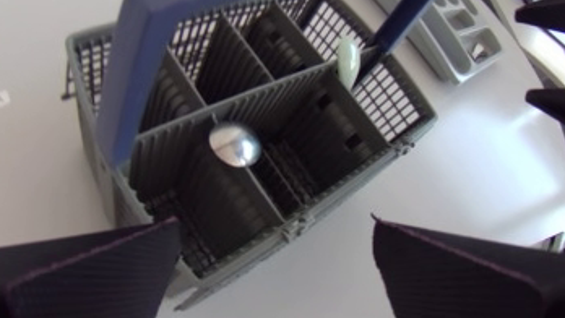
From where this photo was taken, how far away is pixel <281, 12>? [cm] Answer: About 27.0 cm.
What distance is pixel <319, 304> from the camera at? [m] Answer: I'd estimate 0.290 m.
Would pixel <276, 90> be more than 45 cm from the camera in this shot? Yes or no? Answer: no
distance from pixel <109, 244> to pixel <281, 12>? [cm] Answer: Roughly 24.4 cm in a straight line.
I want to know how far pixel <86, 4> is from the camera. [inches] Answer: 12.7 in or so.
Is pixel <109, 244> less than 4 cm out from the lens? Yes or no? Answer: no
